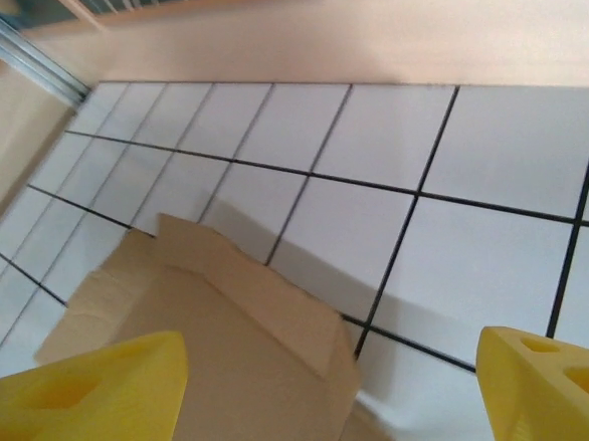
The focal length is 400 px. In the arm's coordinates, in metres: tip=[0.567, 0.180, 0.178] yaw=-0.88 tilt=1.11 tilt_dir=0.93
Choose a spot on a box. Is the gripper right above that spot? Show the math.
Box: at (273, 371)
Going straight down, the gripper lands at: (455, 417)
Gap right in the picture ≈ -0.118 m
Gap up in the picture ≈ 0.034 m
Picture right, in the arm's axes = (cos(yaw), sin(yaw)) = (cos(-0.88), sin(-0.88)) = (0.637, -0.771)
Picture up, in the arm's axes = (-sin(yaw), cos(yaw)) = (0.771, 0.637)
Move = gap right * picture right + gap up * picture up = -0.118 * (0.637, -0.771) + 0.034 * (0.771, 0.637) = (-0.049, 0.113) m
Target = tip + move = (0.567, 0.180) + (-0.049, 0.113) = (0.518, 0.293) m
Length of the move = sqrt((-0.049)^2 + 0.113^2) = 0.123 m
Lined up (within 0.02 m)? 0.123 >= 0.02, so no
